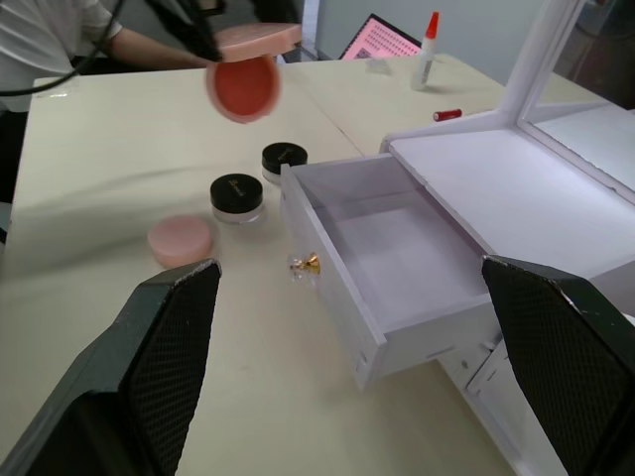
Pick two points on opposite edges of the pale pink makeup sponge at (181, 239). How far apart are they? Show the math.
Actual size ≈ 5.5 cm
Edge pixels: (151, 248), (210, 231)
Size in the image = √((210 - 151)² + (248 - 231)²) = 61 px
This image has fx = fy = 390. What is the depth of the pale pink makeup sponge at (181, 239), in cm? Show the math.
Depth = focal length · actual size / size in the image = 390 · 5.5 / 61 = 35.2 cm
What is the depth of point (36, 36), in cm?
76.0
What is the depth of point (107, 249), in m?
0.360
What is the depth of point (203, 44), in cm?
22.0
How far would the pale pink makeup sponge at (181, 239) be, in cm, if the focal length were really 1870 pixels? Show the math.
Depth = focal length · actual size / size in the image = 1870 · 5.5 / 61 = 168.6 cm
